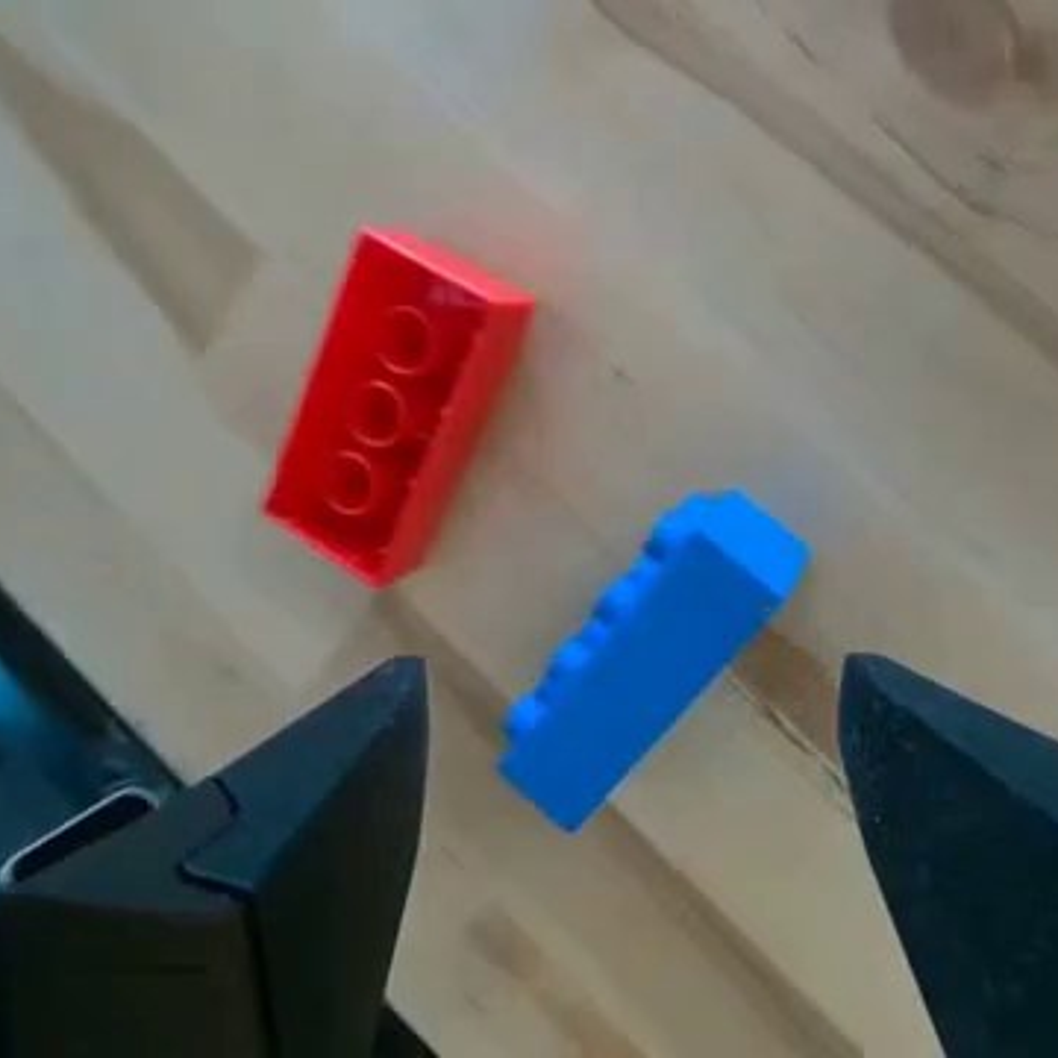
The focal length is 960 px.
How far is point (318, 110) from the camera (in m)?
0.200
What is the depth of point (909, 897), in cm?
8.8
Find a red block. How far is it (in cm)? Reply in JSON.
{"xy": [389, 404], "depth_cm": 18.5}
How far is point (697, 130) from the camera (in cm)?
17.3
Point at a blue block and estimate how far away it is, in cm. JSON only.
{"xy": [645, 653], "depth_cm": 16.3}
